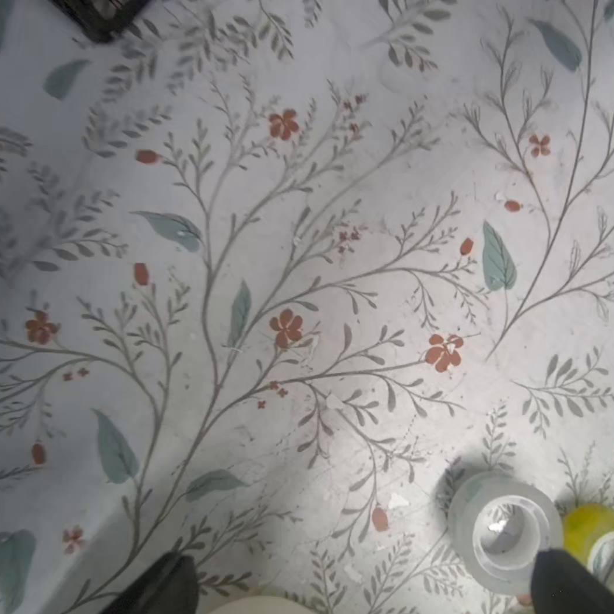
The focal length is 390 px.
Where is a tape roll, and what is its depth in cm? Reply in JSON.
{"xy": [505, 522], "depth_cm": 18.9}
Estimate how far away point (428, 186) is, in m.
0.191
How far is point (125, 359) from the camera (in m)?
0.174
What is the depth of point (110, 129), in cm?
17.8
